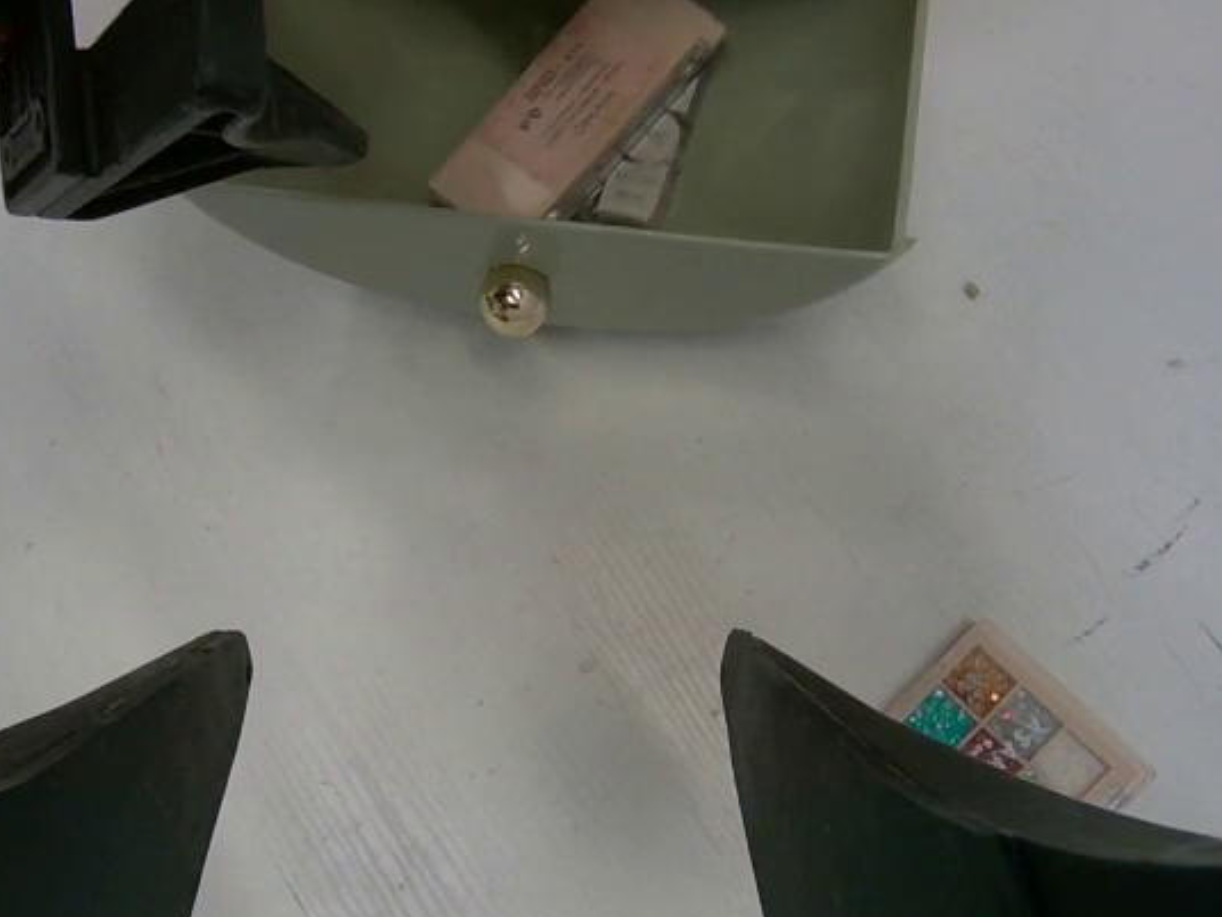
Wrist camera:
how wide is the small gold knob, more than 40 mm?
no

Estimate how far from the lens the colourful square palette is. I need it in millimeters.
The estimated depth of the colourful square palette from the camera is 296 mm.

Work out how far the small gold knob is from the camera's viewpoint. I need it in millimeters.
The distance from the camera to the small gold knob comes out to 277 mm.

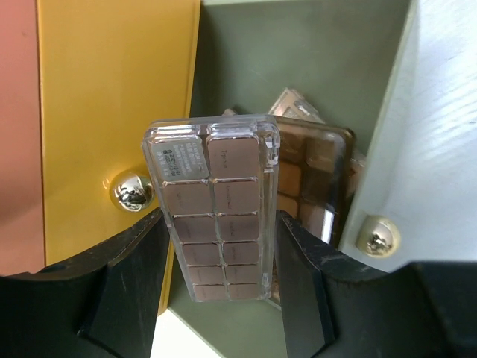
how wide is the chrome knob at (131, 190), more than 12 mm?
yes

Estimate how far from the lens the long eyeshadow palette at (212, 165) is. I need it in millimeters.
The estimated depth of the long eyeshadow palette at (212, 165) from the camera is 111 mm.

Work out how far the chrome knob at (131, 190) is from the camera's viewpoint. I need it in millimeters.
The distance from the camera to the chrome knob at (131, 190) comes out to 149 mm.

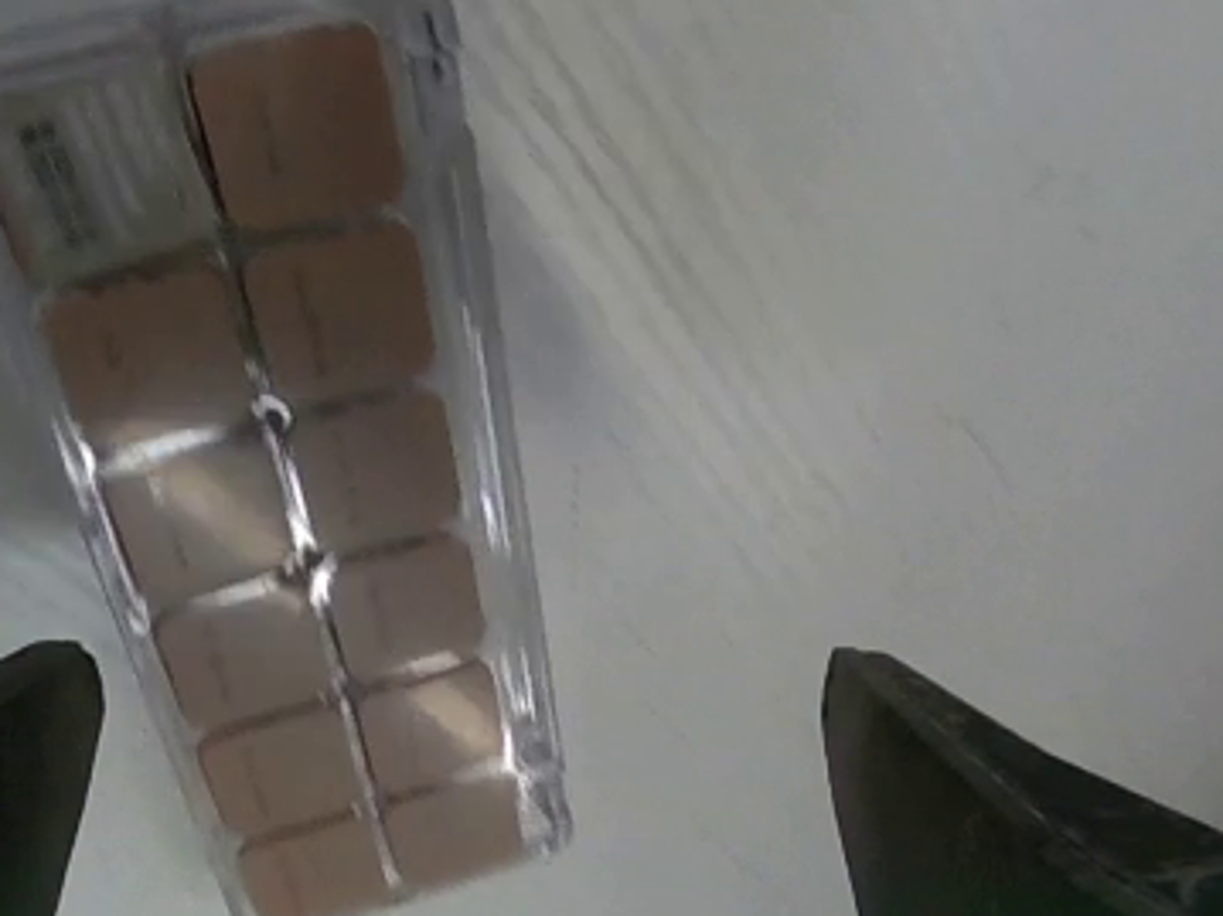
how wide is the brown eyeshadow palette, more than 24 mm?
yes

Estimate how far from the lens the brown eyeshadow palette is. I need it in millimeters.
The estimated depth of the brown eyeshadow palette from the camera is 126 mm.

